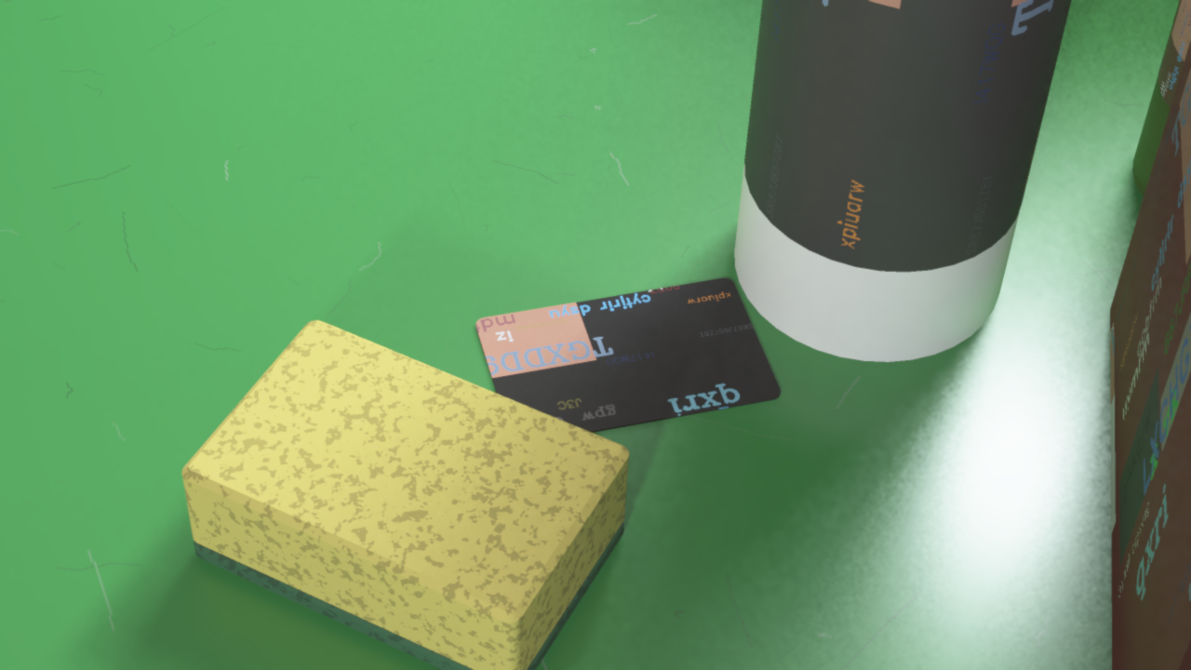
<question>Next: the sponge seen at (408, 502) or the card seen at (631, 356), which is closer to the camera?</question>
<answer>The nearer one is the sponge.</answer>
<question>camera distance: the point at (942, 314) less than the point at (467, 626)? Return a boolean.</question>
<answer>false</answer>
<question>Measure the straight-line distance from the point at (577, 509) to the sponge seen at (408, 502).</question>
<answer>Straight line: 4.6 centimeters.</answer>
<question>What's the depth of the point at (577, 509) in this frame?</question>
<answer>Close to 57.8 centimeters.</answer>
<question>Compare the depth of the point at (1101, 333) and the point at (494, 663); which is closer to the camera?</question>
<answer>The point at (494, 663), it seems.</answer>
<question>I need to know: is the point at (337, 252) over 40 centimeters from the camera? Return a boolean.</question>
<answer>true</answer>
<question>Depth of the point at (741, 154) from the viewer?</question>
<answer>It's about 73.7 centimeters away.</answer>
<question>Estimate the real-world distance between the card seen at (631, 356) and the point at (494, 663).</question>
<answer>About 13.3 centimeters.</answer>
